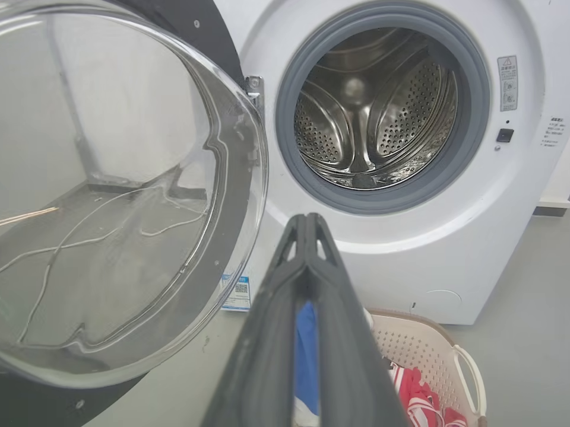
<question>camera to pixel column 171, row 30 distance pls
Give it in cm.</question>
<answer>28.1</answer>
<question>Work out how far the perforated steel drum near column 371, row 113 is from the camera's viewpoint. Give it in cm.</question>
<answer>81.4</answer>
<question>From this vantage point, how far off is pixel column 224, row 328? Give it in cm.</question>
<answer>72.0</answer>
<question>How far is pixel column 465, row 30 from me, looking through this camera? Give it in cm.</question>
<answer>37.6</answer>
<question>Depth to pixel column 496, row 203, please. Give it in cm.</question>
<answer>48.8</answer>
<question>Estimate, in the real 3D scene, the distance from pixel column 496, row 203 to pixel column 518, row 166. Give it in cm.</question>
<answer>7.3</answer>
<question>Distance from camera: which is greater, pixel column 518, row 166 or pixel column 345, row 163?</question>
<answer>pixel column 345, row 163</answer>
<question>How far is it from pixel column 345, row 163 over to the perforated steel drum near column 371, row 113? Give it in cm.</question>
<answer>16.8</answer>
